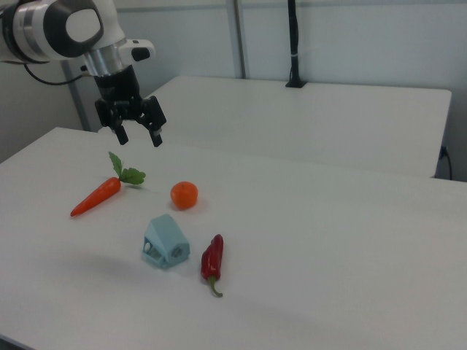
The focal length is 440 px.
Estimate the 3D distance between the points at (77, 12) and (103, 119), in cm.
26.4
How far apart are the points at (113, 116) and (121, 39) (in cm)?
16.2
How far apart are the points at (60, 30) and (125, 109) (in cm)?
21.1
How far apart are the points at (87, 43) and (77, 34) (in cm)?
2.5
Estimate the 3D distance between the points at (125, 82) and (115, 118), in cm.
9.6
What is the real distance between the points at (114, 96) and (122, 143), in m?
0.14
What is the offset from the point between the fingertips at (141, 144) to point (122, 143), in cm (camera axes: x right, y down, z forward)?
-4.3, -0.2, 1.2
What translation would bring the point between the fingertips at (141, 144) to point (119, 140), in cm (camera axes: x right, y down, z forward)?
-4.8, -0.8, 0.9
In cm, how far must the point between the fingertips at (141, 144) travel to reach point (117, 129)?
5.9
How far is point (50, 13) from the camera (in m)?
0.68
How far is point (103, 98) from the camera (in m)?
0.85
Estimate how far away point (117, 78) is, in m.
0.82
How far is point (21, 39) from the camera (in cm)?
70.5
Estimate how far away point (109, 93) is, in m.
0.83
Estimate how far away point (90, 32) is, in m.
0.72
